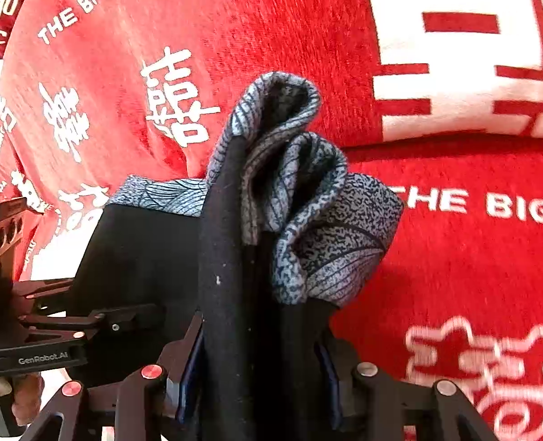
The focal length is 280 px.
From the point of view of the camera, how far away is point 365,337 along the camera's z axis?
0.213 metres

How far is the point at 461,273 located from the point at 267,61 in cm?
27.6

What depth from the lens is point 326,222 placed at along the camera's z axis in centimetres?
11.2

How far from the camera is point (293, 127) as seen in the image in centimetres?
10.1

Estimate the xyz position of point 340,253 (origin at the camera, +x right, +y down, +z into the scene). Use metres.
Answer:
(0.028, 0.013, 0.111)

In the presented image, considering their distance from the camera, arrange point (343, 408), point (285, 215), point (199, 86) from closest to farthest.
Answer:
point (343, 408) → point (285, 215) → point (199, 86)

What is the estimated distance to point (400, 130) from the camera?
25.7 centimetres

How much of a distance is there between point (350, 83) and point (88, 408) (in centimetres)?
30.0

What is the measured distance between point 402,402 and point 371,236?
0.071m

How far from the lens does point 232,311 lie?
0.080 metres

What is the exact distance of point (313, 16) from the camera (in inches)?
8.19

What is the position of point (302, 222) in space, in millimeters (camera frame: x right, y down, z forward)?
(11, 0, 96)

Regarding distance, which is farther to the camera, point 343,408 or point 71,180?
point 71,180

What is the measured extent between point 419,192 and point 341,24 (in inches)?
7.07

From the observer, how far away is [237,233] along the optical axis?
3.38 inches

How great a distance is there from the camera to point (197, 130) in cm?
36.1

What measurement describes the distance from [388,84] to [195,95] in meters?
0.232

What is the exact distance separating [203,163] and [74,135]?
37.0 centimetres

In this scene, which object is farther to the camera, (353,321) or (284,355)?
(353,321)

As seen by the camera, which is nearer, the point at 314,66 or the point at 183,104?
the point at 314,66

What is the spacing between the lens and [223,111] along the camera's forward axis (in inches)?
12.74

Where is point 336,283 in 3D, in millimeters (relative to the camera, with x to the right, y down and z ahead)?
(26, 25, 108)

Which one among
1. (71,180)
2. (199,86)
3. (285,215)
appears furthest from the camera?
(71,180)
